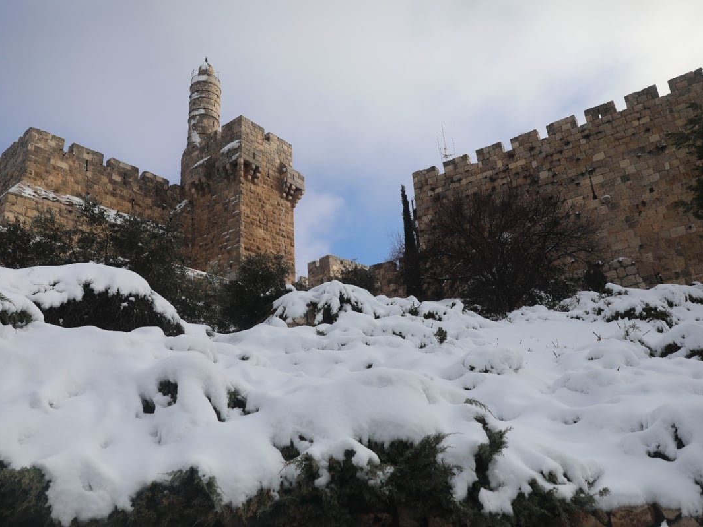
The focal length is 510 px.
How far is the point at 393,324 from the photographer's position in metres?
7.08

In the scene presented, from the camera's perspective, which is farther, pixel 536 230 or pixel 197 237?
pixel 197 237

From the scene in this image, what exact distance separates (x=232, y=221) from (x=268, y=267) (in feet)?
15.1

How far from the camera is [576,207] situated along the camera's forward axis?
45.9ft

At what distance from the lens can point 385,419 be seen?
3367 mm

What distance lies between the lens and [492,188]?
50.0 feet

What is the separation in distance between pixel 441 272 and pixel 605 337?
6.29 m

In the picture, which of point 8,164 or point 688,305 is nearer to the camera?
point 688,305

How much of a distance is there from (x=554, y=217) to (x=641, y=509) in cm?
1039

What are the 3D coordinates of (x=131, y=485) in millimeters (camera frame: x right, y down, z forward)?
(-1193, 1205, 2800)

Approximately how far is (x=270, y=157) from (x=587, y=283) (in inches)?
405

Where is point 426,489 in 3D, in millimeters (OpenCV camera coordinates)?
(438, 1324, 2990)

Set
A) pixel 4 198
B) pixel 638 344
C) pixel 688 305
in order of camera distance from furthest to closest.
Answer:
pixel 4 198 > pixel 688 305 > pixel 638 344

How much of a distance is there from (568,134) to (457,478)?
45.5ft

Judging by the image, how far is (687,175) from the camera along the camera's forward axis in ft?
41.5

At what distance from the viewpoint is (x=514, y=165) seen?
15.3 m

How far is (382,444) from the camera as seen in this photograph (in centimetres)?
325

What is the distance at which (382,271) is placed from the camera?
1588cm

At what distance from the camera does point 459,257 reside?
12.1m

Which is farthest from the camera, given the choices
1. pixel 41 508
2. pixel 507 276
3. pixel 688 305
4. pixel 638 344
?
pixel 507 276

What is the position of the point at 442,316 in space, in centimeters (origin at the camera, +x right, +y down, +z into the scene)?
(147, 85, 822)

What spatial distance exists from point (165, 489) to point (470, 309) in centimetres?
842

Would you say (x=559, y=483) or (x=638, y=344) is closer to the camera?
(x=559, y=483)
